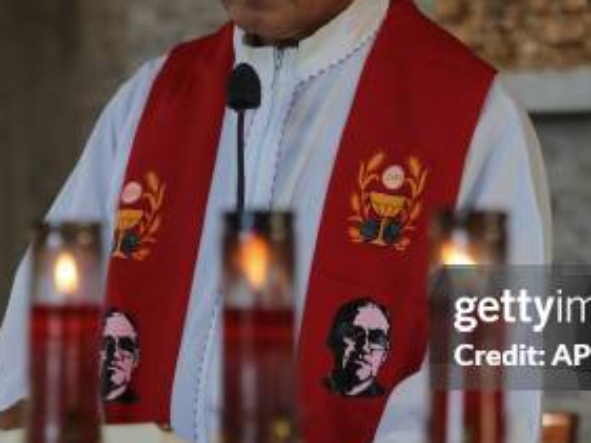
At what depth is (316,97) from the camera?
6.68 m

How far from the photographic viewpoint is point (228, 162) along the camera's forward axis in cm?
673

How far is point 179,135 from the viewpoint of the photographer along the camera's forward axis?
688 centimetres

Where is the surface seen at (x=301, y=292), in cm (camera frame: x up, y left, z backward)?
(-11, -1, -652)

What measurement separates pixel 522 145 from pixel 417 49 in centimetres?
47

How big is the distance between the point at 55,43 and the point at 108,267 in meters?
7.92

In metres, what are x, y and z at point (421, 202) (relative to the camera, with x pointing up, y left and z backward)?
(0.03, -0.19, -6.62)

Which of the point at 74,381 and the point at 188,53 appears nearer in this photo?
the point at 74,381

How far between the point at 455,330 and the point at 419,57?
335cm

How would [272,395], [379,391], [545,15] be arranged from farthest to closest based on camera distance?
1. [545,15]
2. [379,391]
3. [272,395]

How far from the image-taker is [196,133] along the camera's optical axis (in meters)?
6.85

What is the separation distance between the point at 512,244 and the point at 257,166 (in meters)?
0.63

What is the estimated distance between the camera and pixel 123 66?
13856 millimetres

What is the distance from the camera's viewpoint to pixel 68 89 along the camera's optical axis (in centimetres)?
1469

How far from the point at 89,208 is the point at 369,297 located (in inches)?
24.3

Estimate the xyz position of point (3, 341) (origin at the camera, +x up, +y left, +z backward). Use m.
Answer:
(-0.17, 0.42, -6.33)

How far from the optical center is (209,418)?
6197mm

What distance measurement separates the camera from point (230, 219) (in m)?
3.29

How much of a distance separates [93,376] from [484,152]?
315 cm

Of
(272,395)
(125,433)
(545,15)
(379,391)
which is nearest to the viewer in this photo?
(272,395)

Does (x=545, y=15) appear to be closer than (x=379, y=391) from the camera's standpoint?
No

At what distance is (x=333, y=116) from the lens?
6709mm

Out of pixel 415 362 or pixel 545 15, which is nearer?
pixel 415 362
